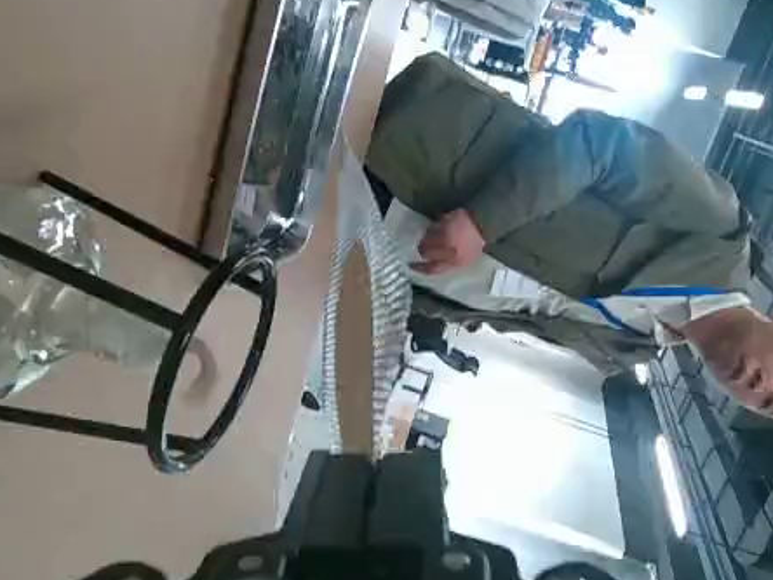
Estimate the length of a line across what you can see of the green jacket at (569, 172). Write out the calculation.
Real size ≈ 27.1 cm
Opposite edges: (534, 278), (591, 111)
Size in pixels = √((591 - 534)² + (278 - 111)²) = 176 px
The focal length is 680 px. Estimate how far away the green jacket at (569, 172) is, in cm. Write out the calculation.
Depth = focal length · real size / size in pixels = 680 · 27.1 / 176 = 104.7 cm
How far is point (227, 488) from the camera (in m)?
0.75
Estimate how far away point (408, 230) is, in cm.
107.5
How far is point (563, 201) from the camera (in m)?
1.00
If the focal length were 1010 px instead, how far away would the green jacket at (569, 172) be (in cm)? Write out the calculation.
Depth = focal length · real size / size in pixels = 1010 · 27.1 / 176 = 155.5 cm
